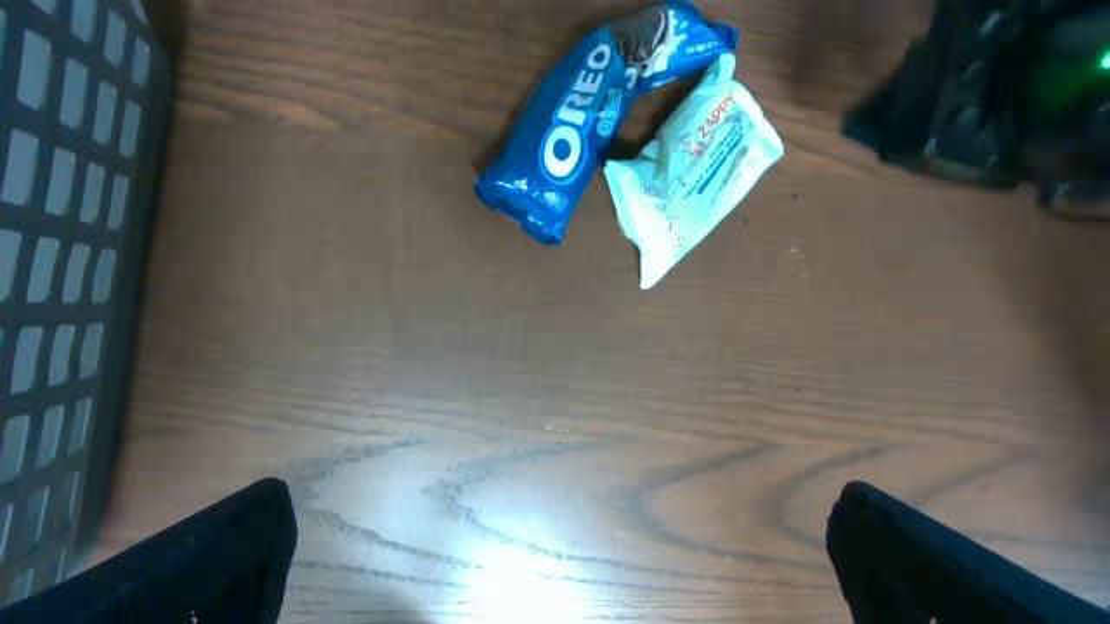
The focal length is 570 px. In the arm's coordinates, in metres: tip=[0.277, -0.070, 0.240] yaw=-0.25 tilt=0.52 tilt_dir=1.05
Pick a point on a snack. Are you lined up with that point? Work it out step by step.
Snack: at (680, 188)
Spot straight below the gripper: (495, 383)
Error right in the image ~ 0.101 m
Error up in the image ~ 0.114 m
Image right, in the arm's axes = (cos(yaw), sin(yaw)) = (cos(-0.25), sin(-0.25)) = (0.969, -0.247)
Image up, in the arm's axes = (-sin(yaw), cos(yaw)) = (0.247, 0.969)
Move = error right * image right + error up * image up = 0.101 * (0.969, -0.247) + 0.114 * (0.247, 0.969) = (0.126, 0.086) m
Target = tip + move = (0.277, -0.070) + (0.126, 0.086) = (0.403, 0.016) m
Distance to move = sqrt(0.126**2 + 0.086**2) = 0.153 m
Lined up (within 0.02 m)? 0.153 >= 0.02, so no
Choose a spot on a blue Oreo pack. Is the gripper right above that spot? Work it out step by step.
Blue Oreo pack: at (661, 44)
Spot straight below the gripper: (495, 383)
Error right in the image ~ 0.089 m
Error up in the image ~ 0.195 m
Image right, in the arm's axes = (cos(yaw), sin(yaw)) = (cos(-0.25), sin(-0.25)) = (0.969, -0.247)
Image up, in the arm's axes = (-sin(yaw), cos(yaw)) = (0.247, 0.969)
Move = error right * image right + error up * image up = 0.089 * (0.969, -0.247) + 0.195 * (0.247, 0.969) = (0.134, 0.167) m
Target = tip + move = (0.277, -0.070) + (0.134, 0.167) = (0.411, 0.097) m
Distance to move = sqrt(0.134**2 + 0.167**2) = 0.214 m
Lined up (within 0.02 m)? 0.214 >= 0.02, so no
